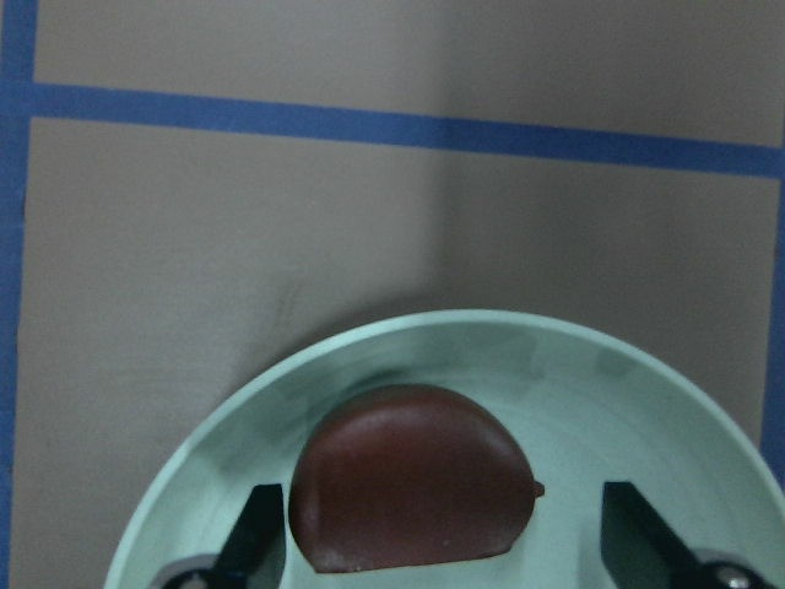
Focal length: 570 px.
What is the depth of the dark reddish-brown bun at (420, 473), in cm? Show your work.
Physical size ≈ 6.0 cm
Edges: (291, 487), (529, 463)
Size in the image = √((529 − 291)² + (487 − 463)²) = 239 px
Distance = focal length × physical size ÷ size in the image = 570 × 6.0 ÷ 239 = 14.3 cm
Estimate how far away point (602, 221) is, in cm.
17.8
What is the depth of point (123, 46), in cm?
16.7
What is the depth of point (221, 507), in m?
0.162
